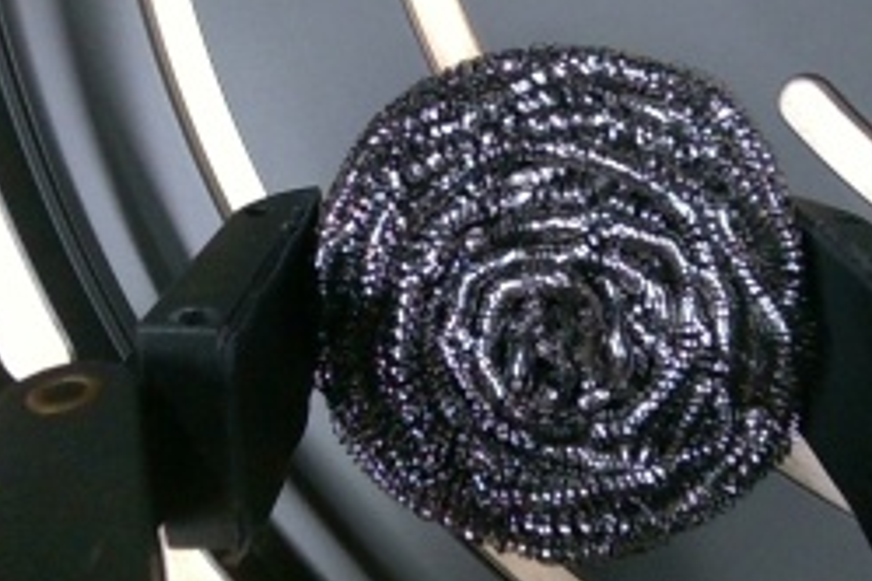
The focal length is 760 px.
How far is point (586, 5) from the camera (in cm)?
11.7
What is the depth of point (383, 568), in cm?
12.4
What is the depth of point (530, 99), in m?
0.07
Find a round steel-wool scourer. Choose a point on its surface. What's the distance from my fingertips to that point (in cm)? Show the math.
Where the fingertips would meet: pixel (524, 229), depth ~ 11.2 cm
Round steel-wool scourer: pixel (565, 334), depth ~ 6.7 cm
Ahead = object depth - fingertip depth = 6.7 - 11.2 = -4.5 cm
Right of the fingertips ~ 0.0 cm
Down from the fingertips ~ 0.7 cm
Straight-line distance = sqrt(ahead**2 + right**2 + down**2) = sqrt((-4.5)**2 + 0.0**2 + 0.7**2) = 4.6 cm
